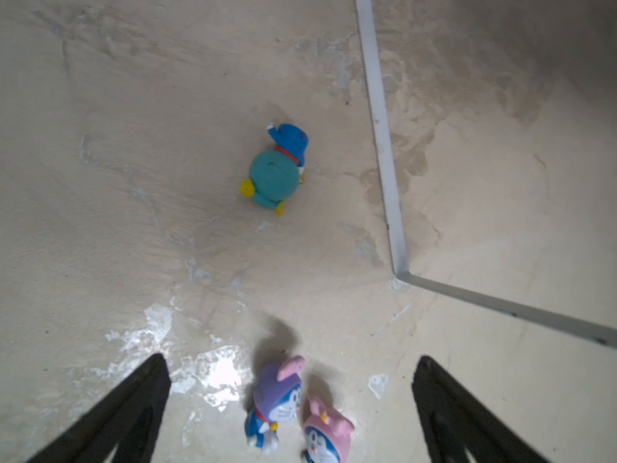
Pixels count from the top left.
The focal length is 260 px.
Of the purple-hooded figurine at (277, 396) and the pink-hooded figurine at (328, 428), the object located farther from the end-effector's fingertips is the pink-hooded figurine.
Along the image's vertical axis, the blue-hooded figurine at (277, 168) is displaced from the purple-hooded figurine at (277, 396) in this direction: up.
